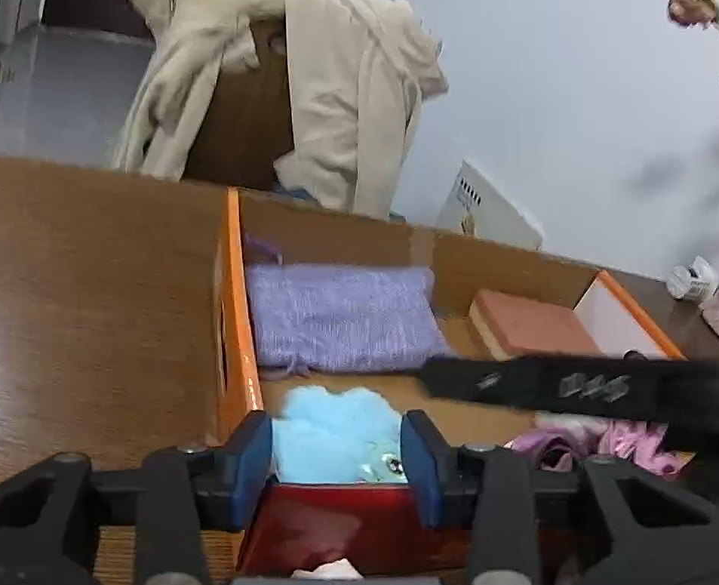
Question: Find an orange-rimmed cardboard box. Give the pixel, then the depth in cm.
Answer: (231, 310), 25.4 centimeters

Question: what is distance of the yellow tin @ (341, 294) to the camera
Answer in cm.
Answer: I don't see any yellow tin in this image.

Question: Where in the image do you see a beige coat, and how far from the camera (in cm)?
Answer: (297, 84), 94.5 centimeters

Question: Distance of pixel (585, 310) from the lens, in cm?
Answer: 46.9 centimeters.

Question: Can you estimate how far pixel (488, 161) is from pixel (39, 142), in cm?
Answer: 178.8 centimeters.

